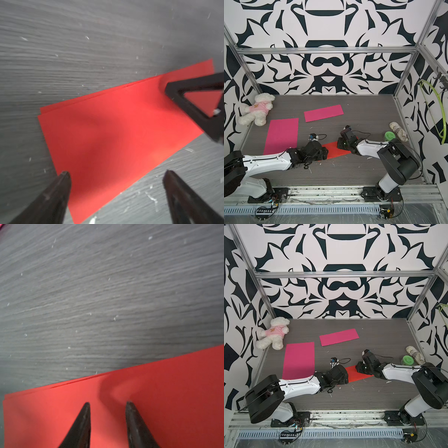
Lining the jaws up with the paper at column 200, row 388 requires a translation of 54 millimeters to the right and 27 millimeters up.
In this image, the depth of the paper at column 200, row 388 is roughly 77 millimeters.
